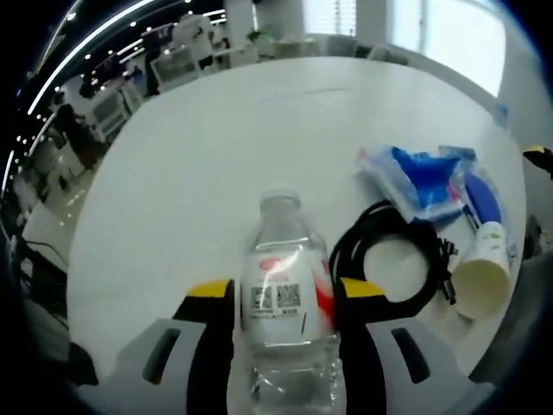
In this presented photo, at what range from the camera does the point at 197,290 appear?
8.4 centimetres

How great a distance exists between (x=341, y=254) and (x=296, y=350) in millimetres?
83

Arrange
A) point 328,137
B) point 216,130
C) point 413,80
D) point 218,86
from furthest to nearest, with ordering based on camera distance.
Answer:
point 413,80 → point 218,86 → point 216,130 → point 328,137

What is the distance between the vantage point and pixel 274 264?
0.092m

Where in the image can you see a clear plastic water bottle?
(286, 303)

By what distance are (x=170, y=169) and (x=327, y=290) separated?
0.861ft

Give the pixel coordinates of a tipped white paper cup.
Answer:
(484, 268)

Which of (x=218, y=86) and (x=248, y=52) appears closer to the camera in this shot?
(x=218, y=86)

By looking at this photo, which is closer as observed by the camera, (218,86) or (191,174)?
(191,174)

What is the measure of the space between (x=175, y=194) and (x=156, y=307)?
13.7 cm

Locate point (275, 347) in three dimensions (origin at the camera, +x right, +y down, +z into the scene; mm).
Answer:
(-4, 71, 70)

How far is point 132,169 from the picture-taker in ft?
0.845

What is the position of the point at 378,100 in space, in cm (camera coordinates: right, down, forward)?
(22.7, -24.5, 34.9)

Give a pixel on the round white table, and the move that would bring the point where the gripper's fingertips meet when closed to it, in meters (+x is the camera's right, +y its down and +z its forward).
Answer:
[216,147], offset (-0.099, -0.135, 0.133)

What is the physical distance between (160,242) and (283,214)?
0.145 metres

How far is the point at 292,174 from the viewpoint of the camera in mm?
207

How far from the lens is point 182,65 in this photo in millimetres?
1145

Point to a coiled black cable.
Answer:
(389, 251)

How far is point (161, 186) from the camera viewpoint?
217 mm

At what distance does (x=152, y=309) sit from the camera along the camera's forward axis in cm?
11.8

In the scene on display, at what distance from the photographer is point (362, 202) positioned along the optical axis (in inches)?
6.93
